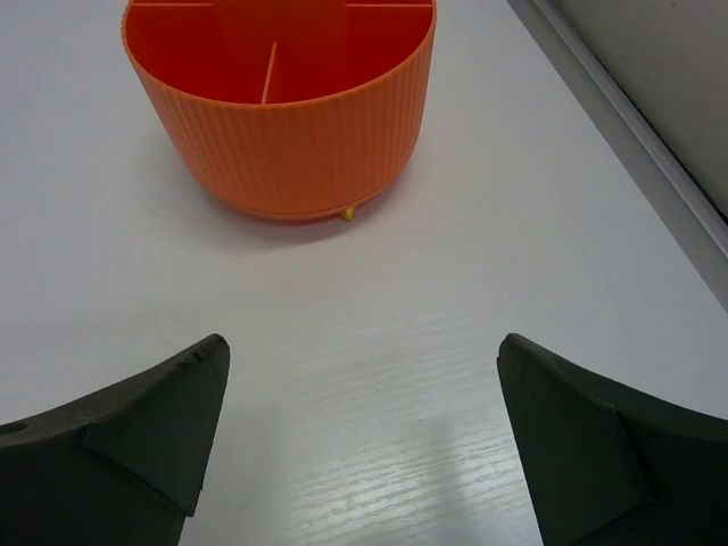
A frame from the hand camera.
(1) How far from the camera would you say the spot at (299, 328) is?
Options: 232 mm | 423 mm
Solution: 232 mm
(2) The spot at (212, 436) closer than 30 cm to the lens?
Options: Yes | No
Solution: Yes
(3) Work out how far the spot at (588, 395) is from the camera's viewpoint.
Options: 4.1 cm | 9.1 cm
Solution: 9.1 cm
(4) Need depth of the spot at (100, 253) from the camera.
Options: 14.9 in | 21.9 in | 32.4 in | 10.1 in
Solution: 10.1 in
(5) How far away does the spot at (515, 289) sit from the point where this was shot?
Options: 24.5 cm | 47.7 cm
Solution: 24.5 cm
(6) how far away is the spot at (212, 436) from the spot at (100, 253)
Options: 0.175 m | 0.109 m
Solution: 0.175 m
